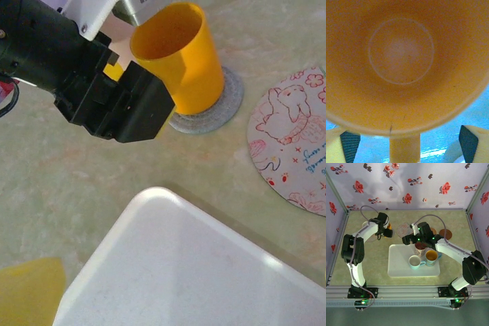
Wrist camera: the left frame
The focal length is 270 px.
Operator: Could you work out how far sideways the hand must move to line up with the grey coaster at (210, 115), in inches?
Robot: Should be 0.9in right.
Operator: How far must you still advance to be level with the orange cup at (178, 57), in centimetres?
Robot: 19.4cm.
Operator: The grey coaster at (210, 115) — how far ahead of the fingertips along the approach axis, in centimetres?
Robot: Close to 24.8cm.
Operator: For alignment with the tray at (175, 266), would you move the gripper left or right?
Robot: Left!
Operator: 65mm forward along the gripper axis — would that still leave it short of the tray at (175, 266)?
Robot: yes
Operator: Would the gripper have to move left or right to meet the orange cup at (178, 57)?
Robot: From what I can see, left.
